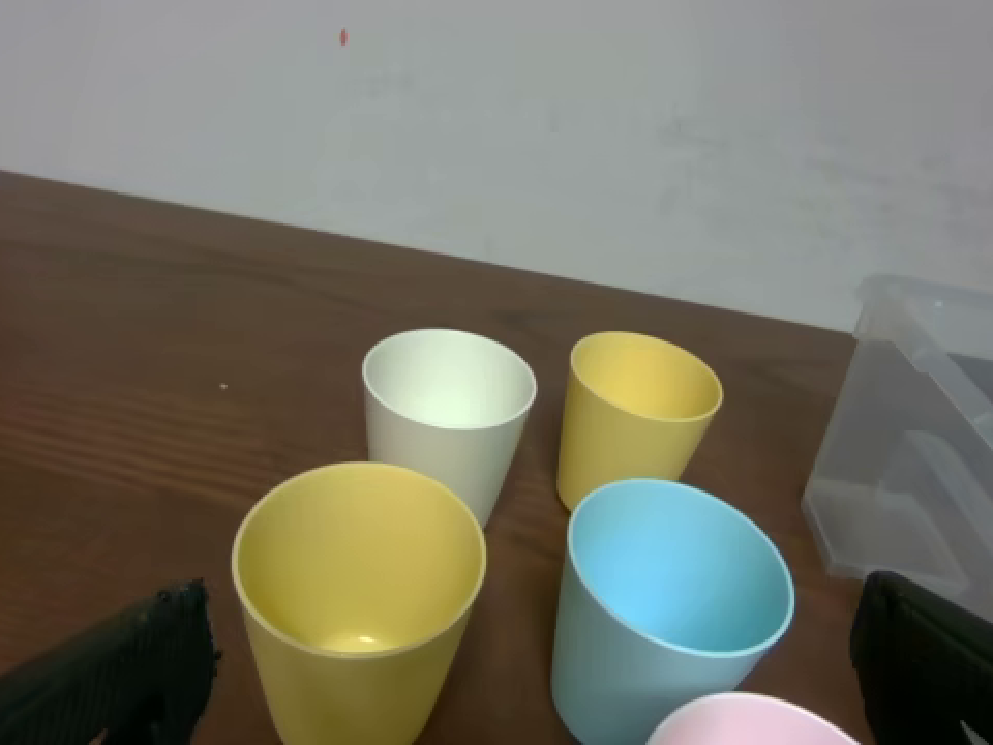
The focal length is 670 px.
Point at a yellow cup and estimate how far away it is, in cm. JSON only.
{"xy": [642, 390], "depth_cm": 35.8}
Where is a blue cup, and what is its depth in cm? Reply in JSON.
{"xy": [677, 590], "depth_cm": 27.1}
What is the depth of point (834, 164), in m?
0.523
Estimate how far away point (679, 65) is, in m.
0.496
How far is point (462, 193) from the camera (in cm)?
56.7
